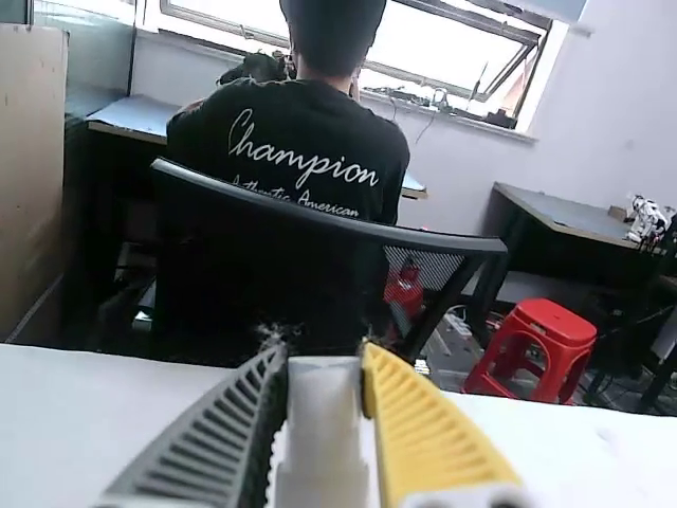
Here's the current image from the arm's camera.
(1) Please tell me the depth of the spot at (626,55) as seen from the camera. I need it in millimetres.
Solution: 2060 millimetres
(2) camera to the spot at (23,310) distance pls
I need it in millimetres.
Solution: 1267 millimetres
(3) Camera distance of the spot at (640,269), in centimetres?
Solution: 204.6 centimetres
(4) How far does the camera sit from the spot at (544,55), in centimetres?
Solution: 204.4 centimetres
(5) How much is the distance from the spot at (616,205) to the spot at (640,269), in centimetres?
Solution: 37.4 centimetres
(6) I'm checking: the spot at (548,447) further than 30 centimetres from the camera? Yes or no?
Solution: yes
